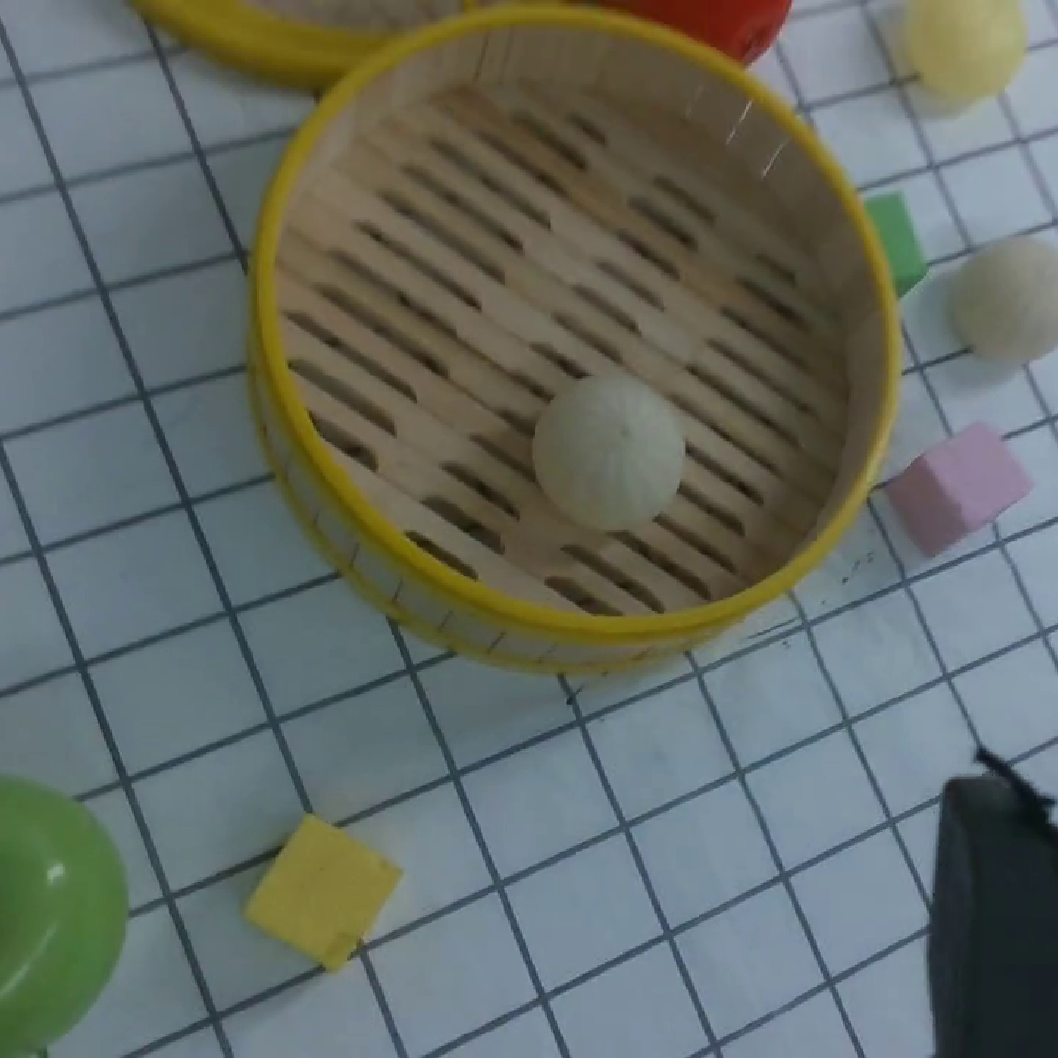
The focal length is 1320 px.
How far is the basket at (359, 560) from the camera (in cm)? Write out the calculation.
Actual span ≈ 22.6 cm
Edges: (249, 342), (902, 342)
Span in the image = 902 − 249 = 653 px
Depth = focal length × actual span / span in the image = 1320 × 22.6 / 653 = 45.7 cm
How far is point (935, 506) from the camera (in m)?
0.514
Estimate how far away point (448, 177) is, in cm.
48.9
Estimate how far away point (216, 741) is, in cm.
43.6
